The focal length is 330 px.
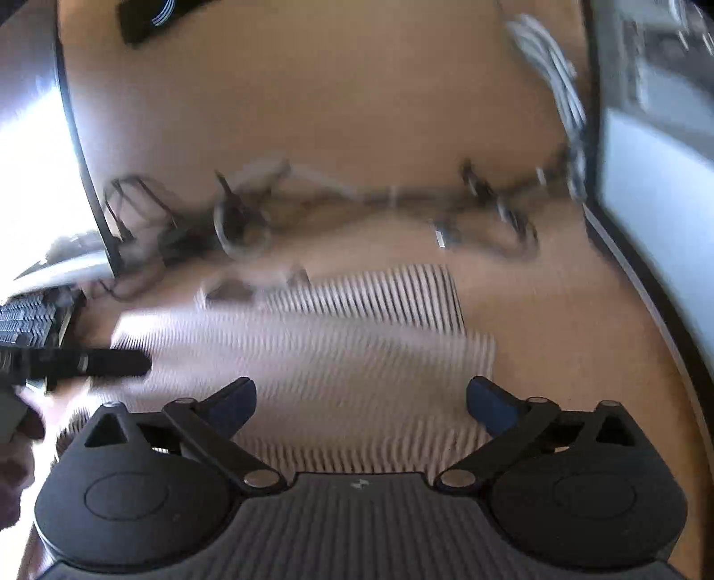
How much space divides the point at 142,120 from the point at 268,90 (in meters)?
0.176

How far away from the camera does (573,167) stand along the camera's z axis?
257 mm

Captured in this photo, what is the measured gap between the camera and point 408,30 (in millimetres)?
228

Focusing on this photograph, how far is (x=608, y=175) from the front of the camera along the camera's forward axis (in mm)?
202

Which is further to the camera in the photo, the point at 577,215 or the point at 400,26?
the point at 577,215

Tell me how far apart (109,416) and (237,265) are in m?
0.259

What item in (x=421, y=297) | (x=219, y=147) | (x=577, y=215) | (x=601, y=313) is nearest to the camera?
(x=421, y=297)

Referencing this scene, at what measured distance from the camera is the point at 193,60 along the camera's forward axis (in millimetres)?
260

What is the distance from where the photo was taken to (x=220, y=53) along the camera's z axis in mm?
256

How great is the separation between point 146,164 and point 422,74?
0.345 meters

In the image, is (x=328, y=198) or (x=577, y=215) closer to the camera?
(x=577, y=215)

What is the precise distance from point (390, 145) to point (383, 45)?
0.101 m

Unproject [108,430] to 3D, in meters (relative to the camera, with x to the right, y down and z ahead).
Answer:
(-0.063, 0.032, 0.065)

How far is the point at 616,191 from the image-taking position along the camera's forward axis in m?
0.194

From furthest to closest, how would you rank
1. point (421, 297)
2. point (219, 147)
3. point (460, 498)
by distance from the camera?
point (219, 147) > point (421, 297) > point (460, 498)

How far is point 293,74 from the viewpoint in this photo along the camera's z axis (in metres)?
0.269

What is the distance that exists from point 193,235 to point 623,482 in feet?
1.262

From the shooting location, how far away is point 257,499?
52mm

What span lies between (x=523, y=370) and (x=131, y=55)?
49.2 cm

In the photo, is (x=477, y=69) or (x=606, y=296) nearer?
(x=606, y=296)

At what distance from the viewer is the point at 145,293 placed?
315mm

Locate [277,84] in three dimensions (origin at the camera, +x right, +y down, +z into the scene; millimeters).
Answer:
(-78, -213, 277)

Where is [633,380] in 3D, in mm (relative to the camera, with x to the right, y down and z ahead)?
(153, 43, 139)
